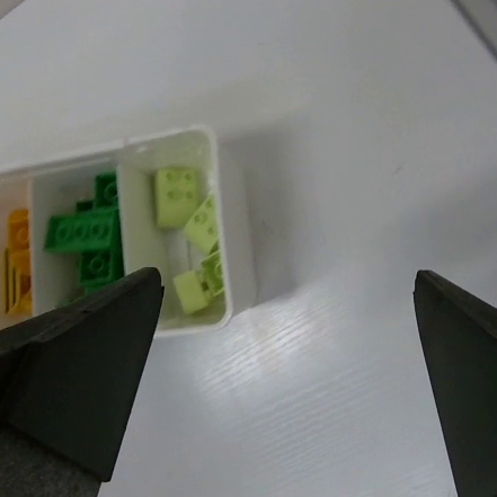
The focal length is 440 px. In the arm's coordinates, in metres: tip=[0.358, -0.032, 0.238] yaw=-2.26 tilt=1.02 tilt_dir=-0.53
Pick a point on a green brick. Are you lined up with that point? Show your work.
Green brick: at (176, 184)
Spot straight below the gripper: (366, 281)
Gap right in the picture ~ -0.155 m
Gap up in the picture ~ 0.082 m
Picture right, in the arm's axes = (cos(yaw), sin(yaw)) = (cos(-2.26), sin(-2.26)) = (-0.636, -0.772)
Picture up, in the arm's axes = (-sin(yaw), cos(yaw)) = (0.772, -0.636)
Move = gap right * picture right + gap up * picture up = -0.155 * (-0.636, -0.772) + 0.082 * (0.772, -0.636) = (0.162, 0.068) m
Target = tip + move = (0.358, -0.032) + (0.162, 0.068) = (0.520, 0.036) m
Length of the move = sqrt(0.162**2 + 0.068**2) = 0.176 m
Lined up (within 0.02 m)? 0.176 >= 0.02, so no
